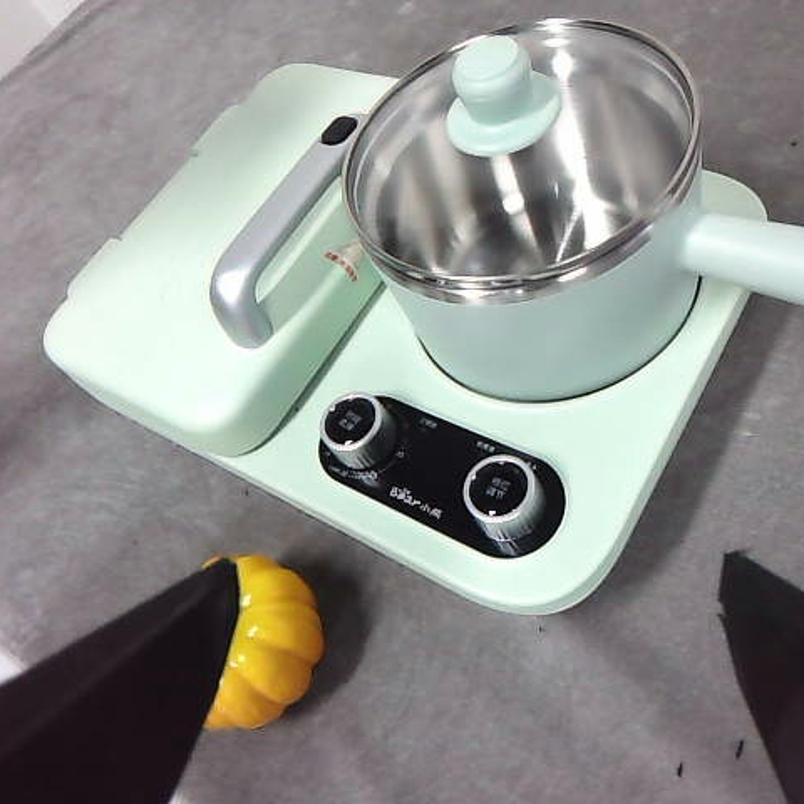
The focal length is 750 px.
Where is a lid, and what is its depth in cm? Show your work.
Position in the image: (520, 163)
Edges: (354, 216), (697, 102)
Apparent size = √((697 − 354)² + (216 − 102)²) = 361 px
Real size ≈ 15.6 cm
Depth = focal length × real size ÷ apparent size = 750 × 15.6 ÷ 361 = 32.4 cm
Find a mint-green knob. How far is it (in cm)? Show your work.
Position in the image: (508, 104)
Edges: (456, 62), (532, 142)
Apparent size = √((532 − 456)² + (142 − 62)²) = 110 px
Real size ≈ 4.4 cm
Depth = focal length × real size ÷ apparent size = 750 × 4.4 ÷ 110 = 30.0 cm
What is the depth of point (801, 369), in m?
0.397
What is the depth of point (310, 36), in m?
0.689
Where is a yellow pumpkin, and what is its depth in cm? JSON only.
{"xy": [277, 640], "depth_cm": 34.9}
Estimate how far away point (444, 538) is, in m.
0.341
